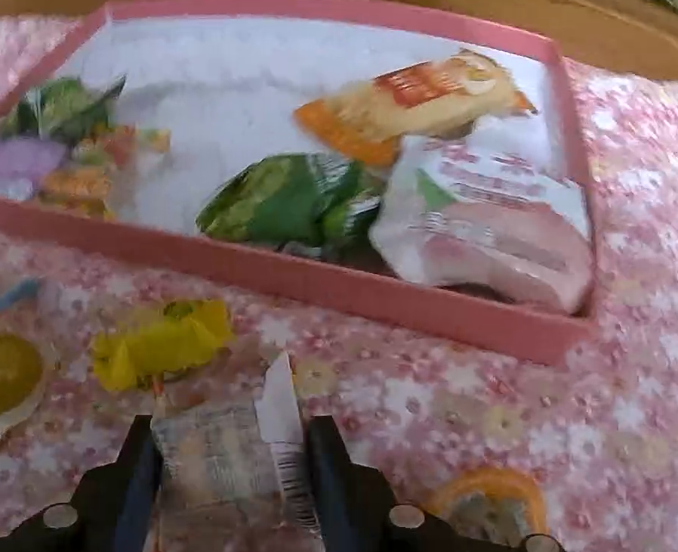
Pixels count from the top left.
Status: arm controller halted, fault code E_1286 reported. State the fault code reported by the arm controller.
The reported fault code is E_1286.
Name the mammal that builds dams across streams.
The beaver builds dams across streams.
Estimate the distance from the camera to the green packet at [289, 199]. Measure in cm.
14.1 centimeters
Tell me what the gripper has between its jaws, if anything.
The gripper has a small clear and whitish wrapped packet with a barcode between its jaws.
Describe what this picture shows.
A black gripper is at a small wrapped packet on a pink floral cloth, with other colorful wrapped snacks lying nearby and inside a shallow pink box with a white interior.
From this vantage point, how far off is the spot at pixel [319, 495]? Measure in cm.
9.7 centimeters
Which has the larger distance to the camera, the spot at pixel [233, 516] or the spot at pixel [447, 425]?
the spot at pixel [447, 425]
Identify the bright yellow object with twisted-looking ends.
A wrapped candy
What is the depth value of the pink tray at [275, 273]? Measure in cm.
14.1 centimeters
